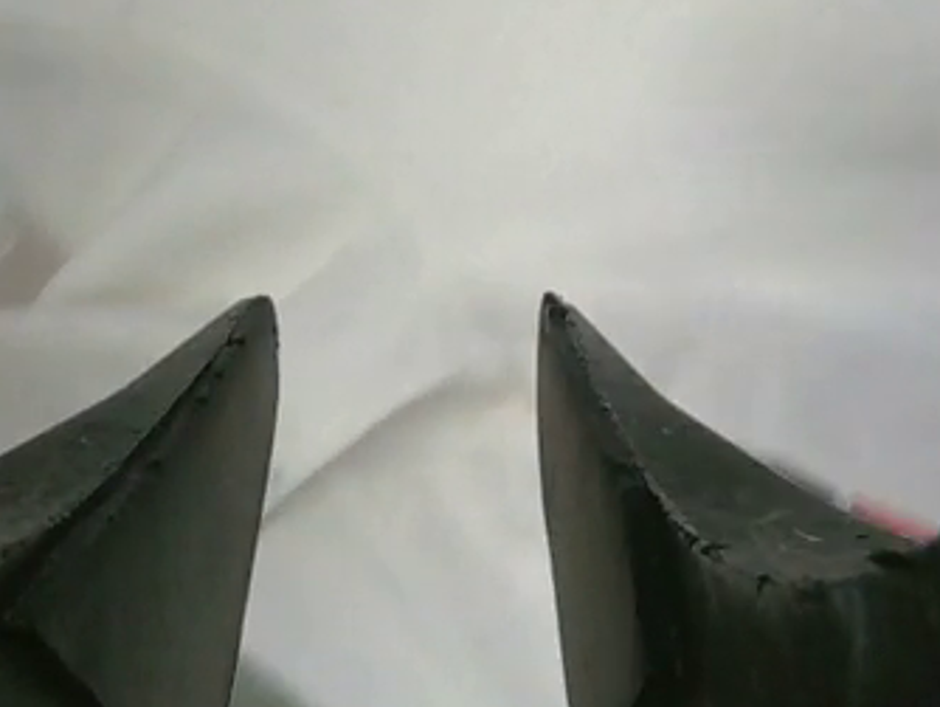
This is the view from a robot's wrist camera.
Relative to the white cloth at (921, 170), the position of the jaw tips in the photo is lower.
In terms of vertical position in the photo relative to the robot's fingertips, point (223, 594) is further down.
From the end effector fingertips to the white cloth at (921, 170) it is 120mm.
